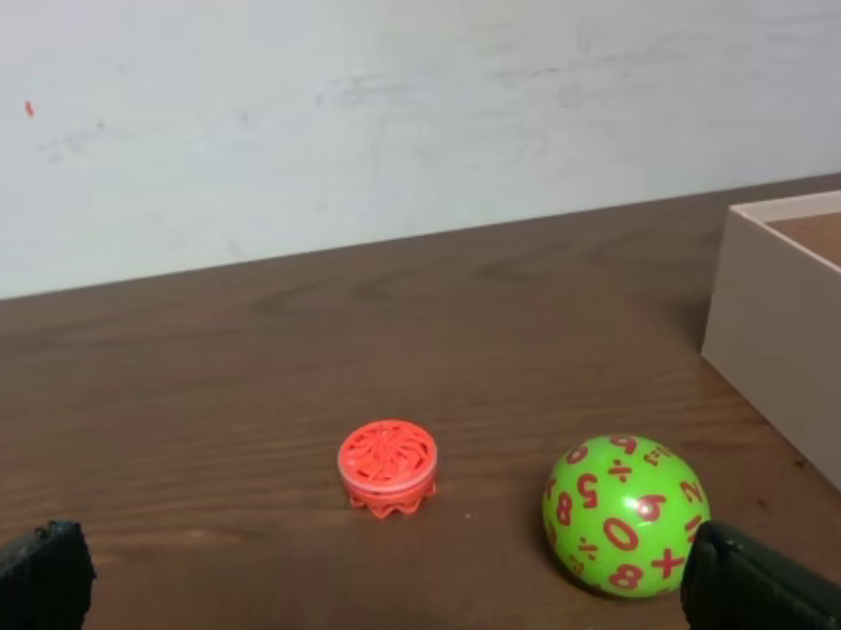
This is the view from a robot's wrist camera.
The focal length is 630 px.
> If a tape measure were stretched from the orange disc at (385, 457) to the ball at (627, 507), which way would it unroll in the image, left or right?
Right
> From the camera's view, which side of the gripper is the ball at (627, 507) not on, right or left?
Left
